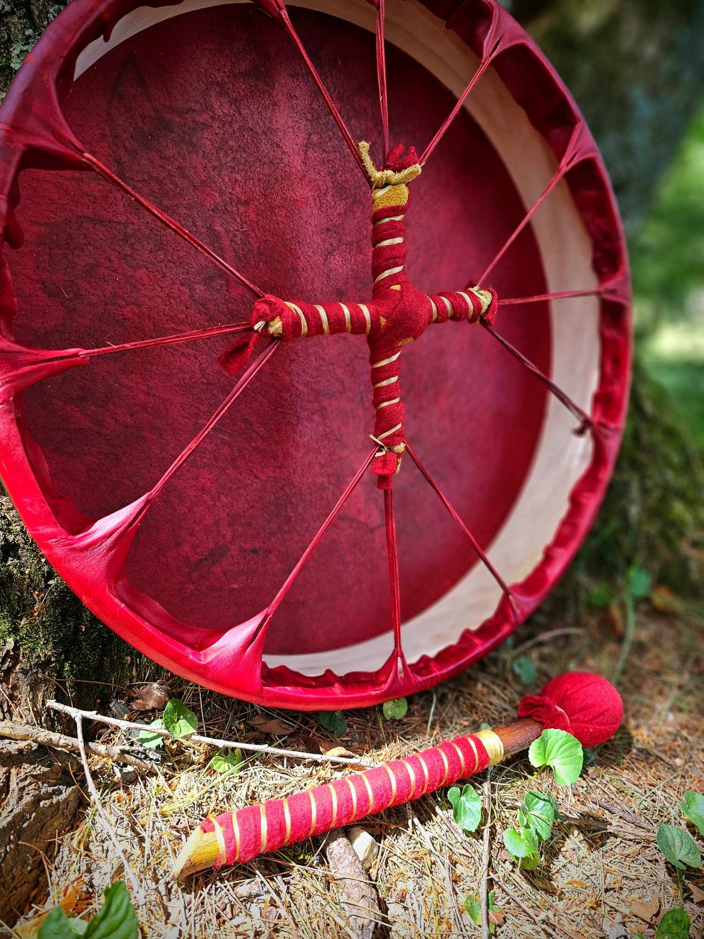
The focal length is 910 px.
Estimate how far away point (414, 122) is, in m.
0.548
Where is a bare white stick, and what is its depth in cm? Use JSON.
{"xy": [204, 741], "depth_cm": 49.3}
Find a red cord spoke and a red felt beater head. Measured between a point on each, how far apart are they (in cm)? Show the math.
Red cord spoke: at (393, 576), depth ≈ 51.4 cm
Red felt beater head: at (577, 707), depth ≈ 53.9 cm
Gap across the image ≈ 13.6 cm
Depth gap = 53.9 − 51.4 = 2.5 cm
Total distance = √(gap across the image² + depth gap²) = √(13.6² + 2.5²) = 13.8 cm
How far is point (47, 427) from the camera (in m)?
0.465
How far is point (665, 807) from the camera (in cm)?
53.0
